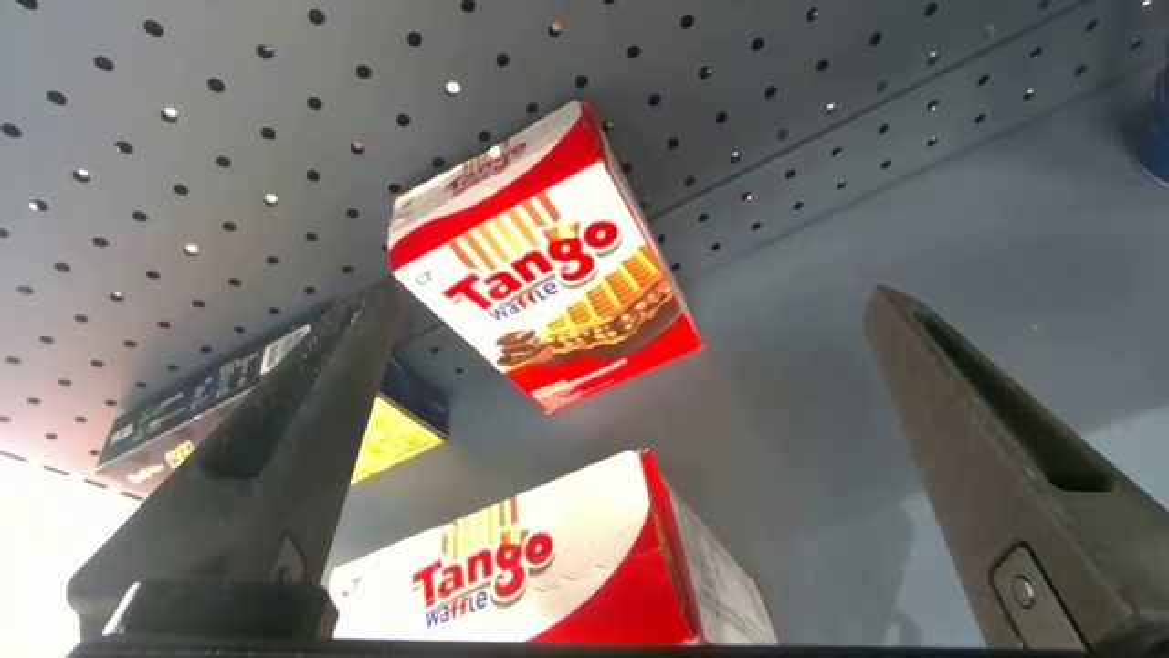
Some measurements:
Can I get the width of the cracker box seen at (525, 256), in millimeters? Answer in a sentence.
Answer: A grasp on the cracker box seen at (525, 256) requires a jaw opening of about 99 millimeters.
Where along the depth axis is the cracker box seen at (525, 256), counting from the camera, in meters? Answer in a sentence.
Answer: Seen from the camera, the cracker box seen at (525, 256) lies at a depth of 0.253 meters.
